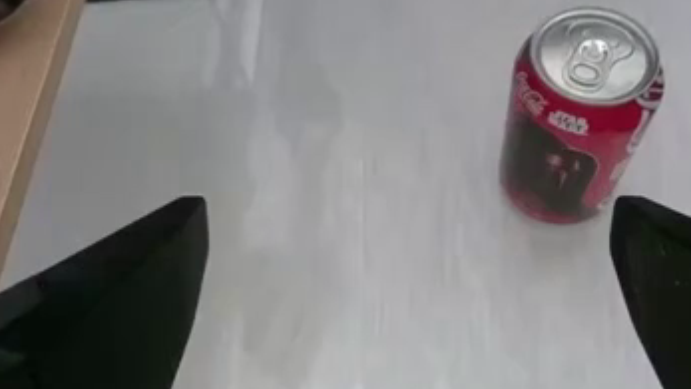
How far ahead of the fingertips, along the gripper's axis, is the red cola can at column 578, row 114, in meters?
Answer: About 0.162 meters, forward only.
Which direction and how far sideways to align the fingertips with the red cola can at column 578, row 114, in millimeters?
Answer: Something like 89 millimeters right.
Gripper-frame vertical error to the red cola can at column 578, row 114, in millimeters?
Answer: It's 40 millimeters down in the gripper's frame.
